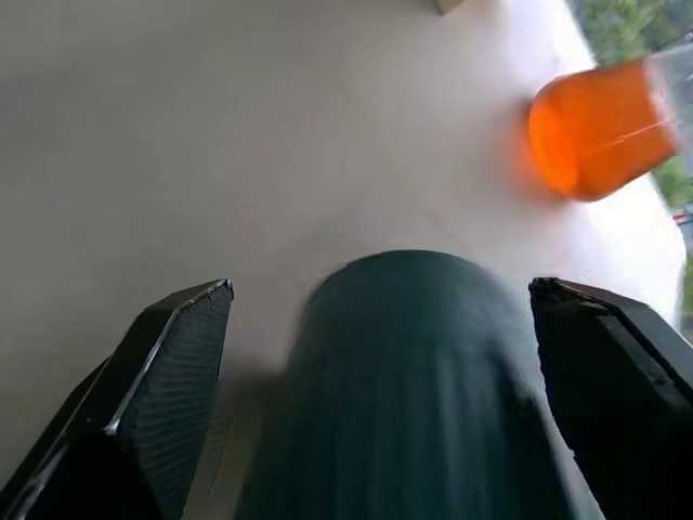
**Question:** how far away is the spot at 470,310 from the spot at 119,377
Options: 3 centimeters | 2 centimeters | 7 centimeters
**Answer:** 7 centimeters

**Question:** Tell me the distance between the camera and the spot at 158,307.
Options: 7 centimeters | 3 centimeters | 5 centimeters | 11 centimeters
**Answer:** 7 centimeters

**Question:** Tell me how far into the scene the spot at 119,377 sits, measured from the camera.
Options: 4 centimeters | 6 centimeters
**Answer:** 6 centimeters

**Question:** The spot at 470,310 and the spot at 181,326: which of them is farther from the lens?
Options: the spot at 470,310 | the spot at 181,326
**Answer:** the spot at 470,310

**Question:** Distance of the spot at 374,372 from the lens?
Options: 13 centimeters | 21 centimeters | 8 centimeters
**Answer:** 8 centimeters

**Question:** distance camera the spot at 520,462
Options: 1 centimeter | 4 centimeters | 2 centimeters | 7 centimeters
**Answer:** 7 centimeters

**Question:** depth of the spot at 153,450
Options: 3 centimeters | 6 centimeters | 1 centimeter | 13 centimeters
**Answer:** 6 centimeters

